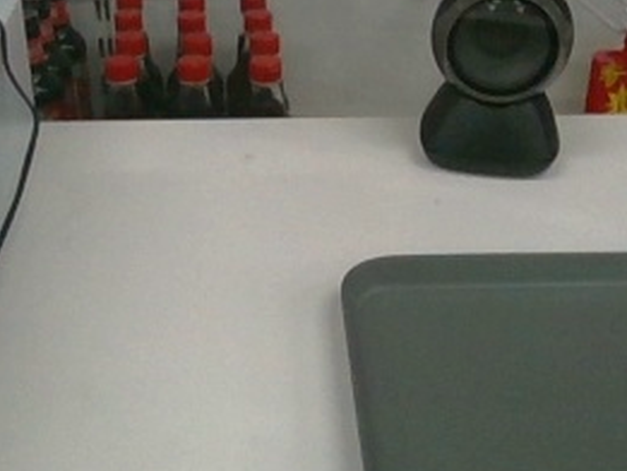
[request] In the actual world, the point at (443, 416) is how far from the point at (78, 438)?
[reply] About 6.7 inches, straight-line.
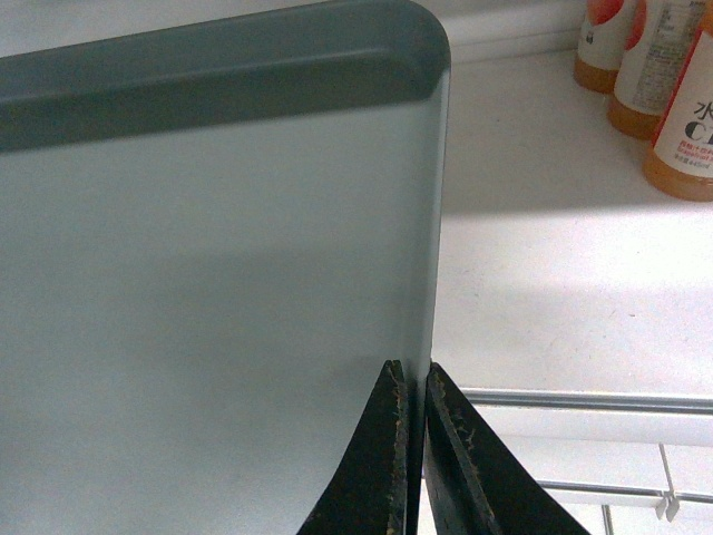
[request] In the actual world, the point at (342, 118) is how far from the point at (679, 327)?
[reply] About 8.5 inches, straight-line.
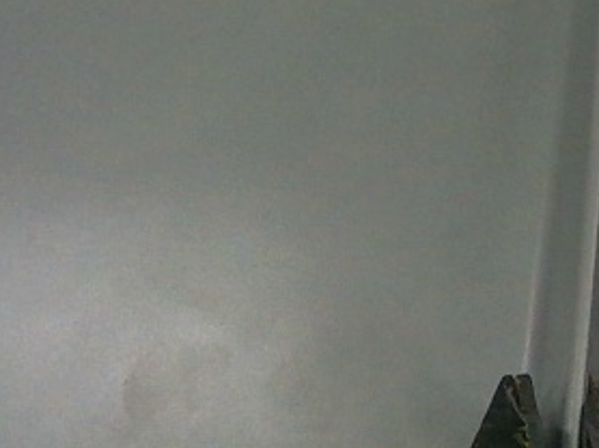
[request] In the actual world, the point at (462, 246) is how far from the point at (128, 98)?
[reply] About 2.6 inches, straight-line.
